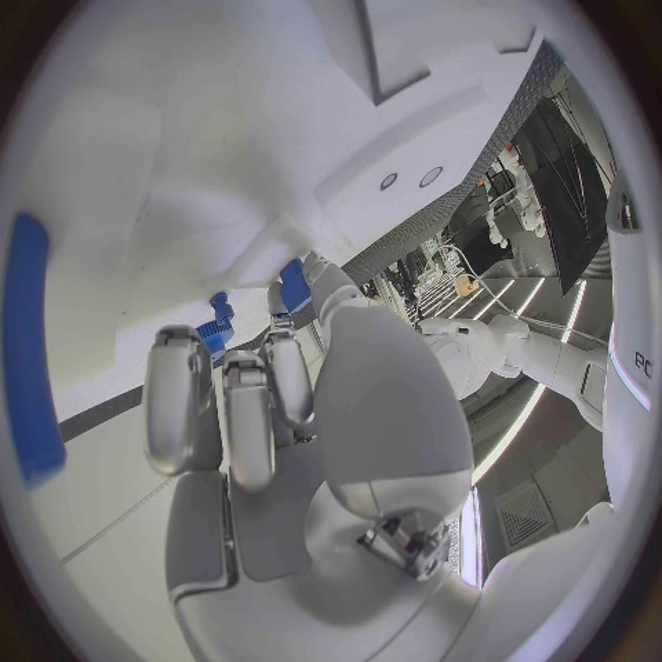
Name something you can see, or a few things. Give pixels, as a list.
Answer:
- blue bar [32, 346]

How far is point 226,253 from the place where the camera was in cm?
9.0

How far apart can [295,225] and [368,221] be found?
7.9cm

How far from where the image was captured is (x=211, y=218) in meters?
0.06

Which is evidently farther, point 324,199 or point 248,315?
point 248,315

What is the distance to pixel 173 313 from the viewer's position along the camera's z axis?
0.323ft

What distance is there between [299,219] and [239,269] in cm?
4.5

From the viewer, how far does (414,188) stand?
130 mm

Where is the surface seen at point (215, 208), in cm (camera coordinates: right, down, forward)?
(-4.4, -4.0, 6.2)

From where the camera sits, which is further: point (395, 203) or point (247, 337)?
point (247, 337)

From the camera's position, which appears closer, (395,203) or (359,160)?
(359,160)

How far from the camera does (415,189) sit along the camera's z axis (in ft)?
0.44

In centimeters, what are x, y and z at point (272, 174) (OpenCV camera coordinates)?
(-2.2, -5.2, 6.5)

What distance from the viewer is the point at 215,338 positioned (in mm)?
155

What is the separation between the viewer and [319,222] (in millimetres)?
117

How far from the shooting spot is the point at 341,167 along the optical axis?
82 mm

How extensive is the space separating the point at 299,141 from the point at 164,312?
0.11 metres

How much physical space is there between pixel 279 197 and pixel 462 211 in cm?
199.7
